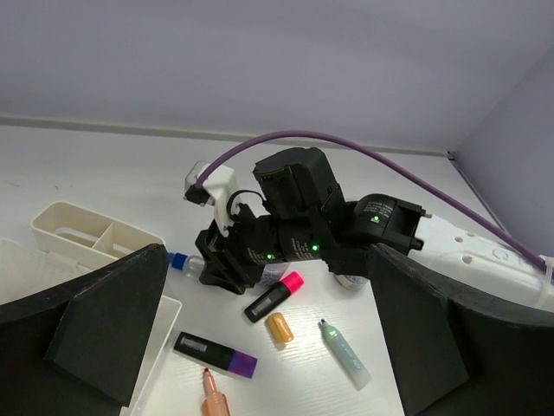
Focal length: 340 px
20 in — is the point at (531,263) closer than that to the camera?
A) Yes B) No
A)
Camera-to-point at (389,154) range?
A) 15.6 in B) 33.3 in
B)
In this picture, how far from the camera is the point at (74,295)?
A) 3.5 in B) 7.4 in
A)
The point at (284,118) is less than 54 in from camera, true?
A) No B) Yes
B)
what is distance of the point at (488,120) to the camera
A) 21.1 in B) 35.2 in
B)
The point at (172,263) — depth?
A) 18.2 in B) 4.4 in C) 8.9 in
A)
Tell me the distance from the camera to the point at (437,294).
A) 2.2 in B) 3.4 in
B)
